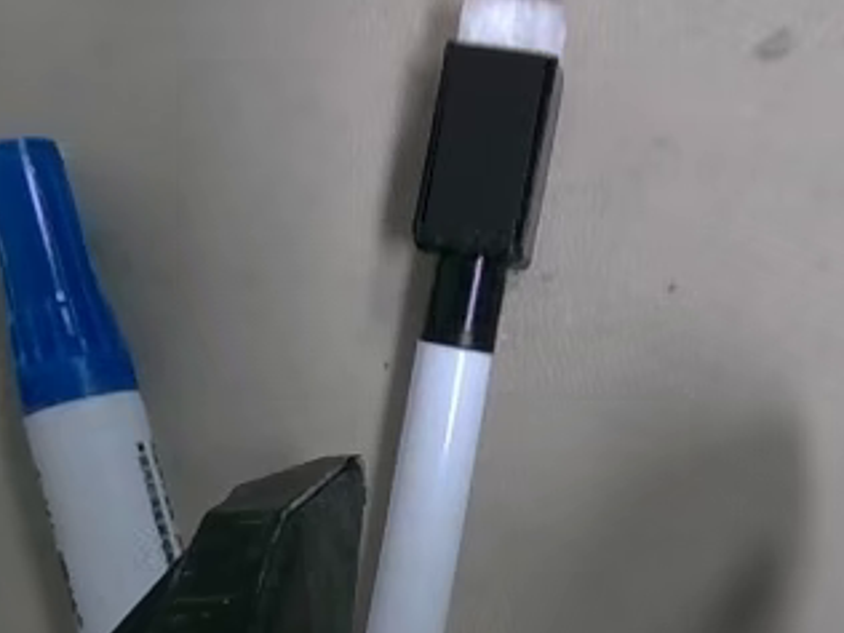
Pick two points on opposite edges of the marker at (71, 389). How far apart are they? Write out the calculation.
True span ≈ 1.2 cm
Opposite edges: (23, 403), (134, 373)
Span in pixels = √((134 − 23)² + (403 − 373)²) = 115 px
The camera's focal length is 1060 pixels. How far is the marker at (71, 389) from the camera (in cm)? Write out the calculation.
Depth = focal length × true span ÷ span in pixels = 1060 × 1.2 ÷ 115 = 11.1 cm
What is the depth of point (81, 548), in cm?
11.5
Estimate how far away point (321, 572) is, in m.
0.089
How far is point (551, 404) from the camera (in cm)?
12.4
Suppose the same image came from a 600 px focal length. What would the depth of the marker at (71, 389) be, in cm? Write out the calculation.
Depth = focal length × true span ÷ span in pixels = 600 × 1.2 ÷ 115 = 6.3 cm
